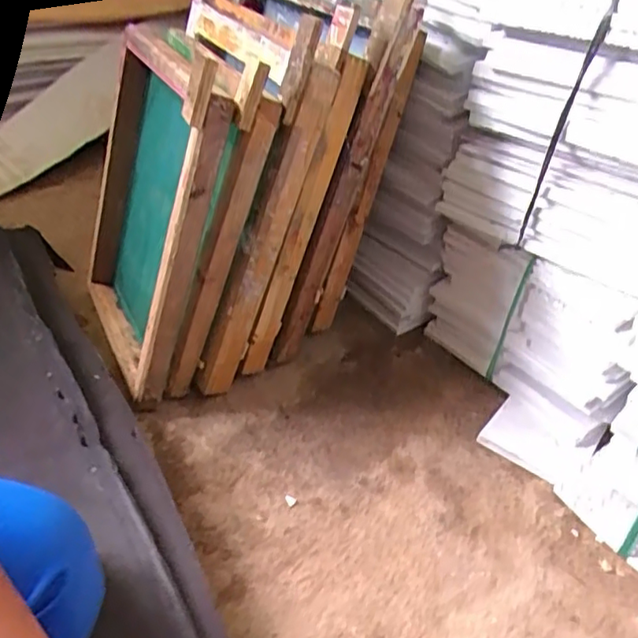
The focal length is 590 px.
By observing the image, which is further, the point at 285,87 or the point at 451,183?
the point at 451,183

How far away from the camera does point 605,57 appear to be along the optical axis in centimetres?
53.1

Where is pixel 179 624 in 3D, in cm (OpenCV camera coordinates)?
(-11.6, 25.4, 49.5)

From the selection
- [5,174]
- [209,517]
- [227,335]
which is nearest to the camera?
[209,517]

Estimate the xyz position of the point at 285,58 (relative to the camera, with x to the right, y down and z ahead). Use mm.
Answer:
(-34, -261, 597)

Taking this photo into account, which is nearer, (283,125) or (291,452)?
(283,125)

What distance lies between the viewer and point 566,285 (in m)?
0.630

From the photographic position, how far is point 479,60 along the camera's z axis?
0.602m

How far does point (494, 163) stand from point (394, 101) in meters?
0.153

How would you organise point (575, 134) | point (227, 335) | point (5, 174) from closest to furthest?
1. point (575, 134)
2. point (227, 335)
3. point (5, 174)

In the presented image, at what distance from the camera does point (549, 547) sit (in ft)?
2.023

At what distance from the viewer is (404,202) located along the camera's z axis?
0.812 meters

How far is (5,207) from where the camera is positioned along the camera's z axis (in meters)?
1.032

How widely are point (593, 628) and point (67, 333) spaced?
26.28 inches

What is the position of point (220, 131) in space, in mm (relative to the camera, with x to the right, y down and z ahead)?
(-96, -183, 581)

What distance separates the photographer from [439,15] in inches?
25.04

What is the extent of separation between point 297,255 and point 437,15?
1.007ft

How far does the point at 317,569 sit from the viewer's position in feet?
1.969

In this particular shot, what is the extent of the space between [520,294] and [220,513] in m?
0.423

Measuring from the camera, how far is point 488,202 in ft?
2.179

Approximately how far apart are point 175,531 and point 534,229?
478 millimetres

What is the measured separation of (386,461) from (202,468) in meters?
0.215
